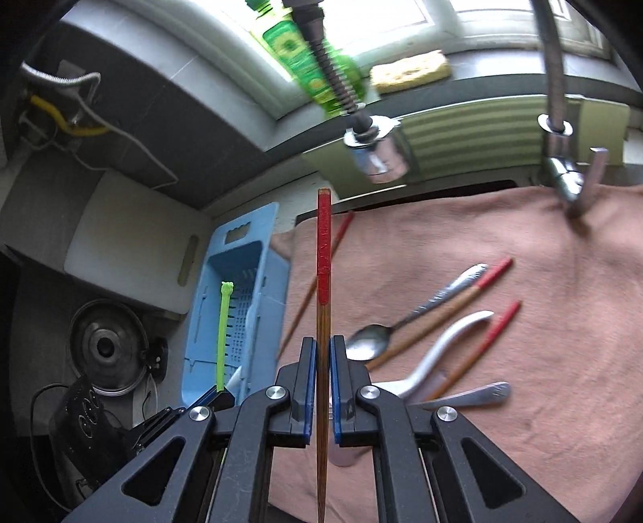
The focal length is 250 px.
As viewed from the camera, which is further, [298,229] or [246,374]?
[298,229]

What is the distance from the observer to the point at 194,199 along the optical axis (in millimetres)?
564

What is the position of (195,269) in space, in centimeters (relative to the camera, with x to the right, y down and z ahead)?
(-33.5, -2.8, 59.2)

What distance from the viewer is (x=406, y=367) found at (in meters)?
0.217

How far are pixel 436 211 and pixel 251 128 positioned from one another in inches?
14.39

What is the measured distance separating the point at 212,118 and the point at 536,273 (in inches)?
19.94

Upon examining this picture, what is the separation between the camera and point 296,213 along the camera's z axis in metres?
0.436

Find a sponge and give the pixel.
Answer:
(410, 71)

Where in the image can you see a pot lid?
[107, 348]

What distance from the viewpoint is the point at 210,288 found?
1.374 feet

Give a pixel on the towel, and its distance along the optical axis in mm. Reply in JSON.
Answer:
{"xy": [523, 342], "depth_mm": 159}

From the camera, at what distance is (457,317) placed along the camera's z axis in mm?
203

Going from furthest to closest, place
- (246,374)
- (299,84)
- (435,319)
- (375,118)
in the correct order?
1. (299,84)
2. (246,374)
3. (435,319)
4. (375,118)

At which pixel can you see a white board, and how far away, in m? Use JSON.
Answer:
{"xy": [129, 241], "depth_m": 0.455}

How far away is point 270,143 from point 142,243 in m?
0.384

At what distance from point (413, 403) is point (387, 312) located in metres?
0.096

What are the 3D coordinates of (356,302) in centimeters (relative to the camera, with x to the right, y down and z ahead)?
(3.7, 2.5, 27.2)

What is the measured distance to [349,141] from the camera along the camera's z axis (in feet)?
0.613

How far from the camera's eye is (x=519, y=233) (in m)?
0.186

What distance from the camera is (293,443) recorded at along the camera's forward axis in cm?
6.5

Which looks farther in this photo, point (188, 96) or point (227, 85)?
point (227, 85)
